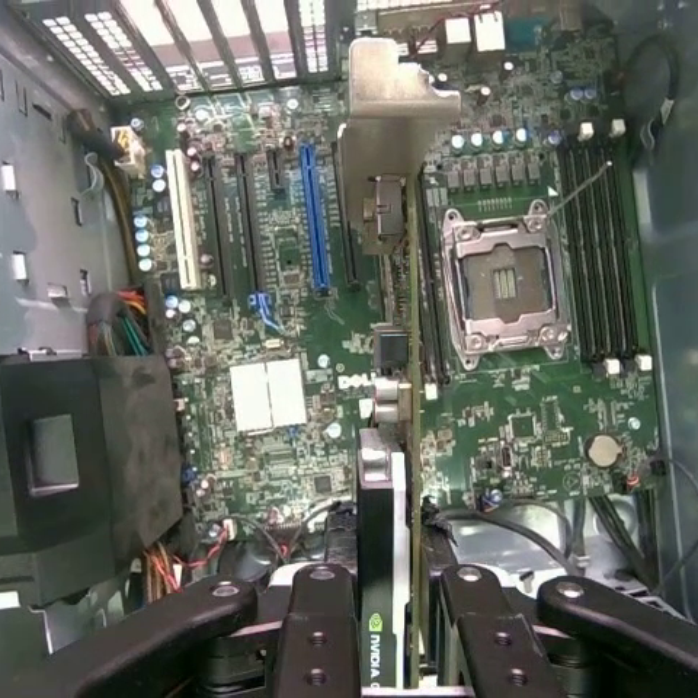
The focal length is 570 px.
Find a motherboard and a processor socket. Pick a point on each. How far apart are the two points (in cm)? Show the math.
Motherboard: at (535, 413), depth ≈ 36.9 cm
Processor socket: at (502, 262), depth ≈ 36.5 cm
Offset in the image plane ≈ 9.9 cm
Depth offset = 36.9 − 36.5 = 0.4 cm
Total distance = √(offset in the image plane² + depth offset²) = √(9.9² + 0.4²) = 9.9 cm
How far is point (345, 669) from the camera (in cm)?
7.5
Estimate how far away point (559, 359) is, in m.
0.369
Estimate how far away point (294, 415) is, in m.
0.359
